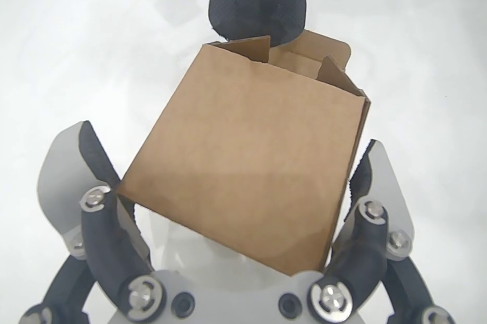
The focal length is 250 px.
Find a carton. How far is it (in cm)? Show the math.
Location: (250, 156)
Edges: (167, 104), (344, 188)
Apparent size = sqrt((344 - 167)**2 + (188 - 104)**2) = 196 px
True size ~ 8.0 cm
Distance = focal length * true size / apparent size = 250 * 8.0 / 196 = 10.2 cm
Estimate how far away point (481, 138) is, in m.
0.188
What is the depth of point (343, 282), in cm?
6.3
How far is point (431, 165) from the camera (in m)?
0.180
